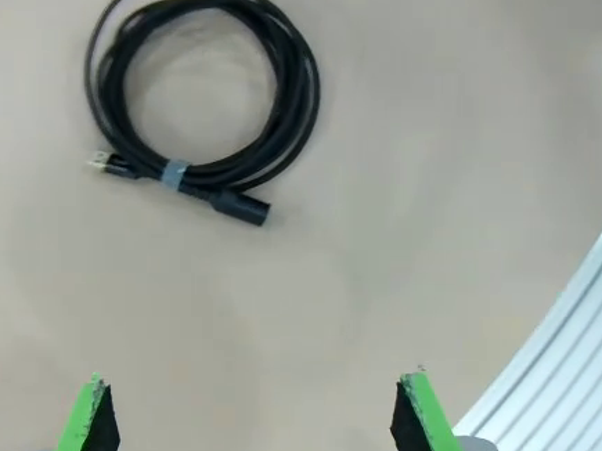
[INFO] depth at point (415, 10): 32.1 cm
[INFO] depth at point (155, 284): 29.6 cm
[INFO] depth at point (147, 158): 28.8 cm
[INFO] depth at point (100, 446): 11.3 cm
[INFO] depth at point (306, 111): 30.0 cm
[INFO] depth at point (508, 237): 31.8 cm
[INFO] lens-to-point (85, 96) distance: 29.9 cm
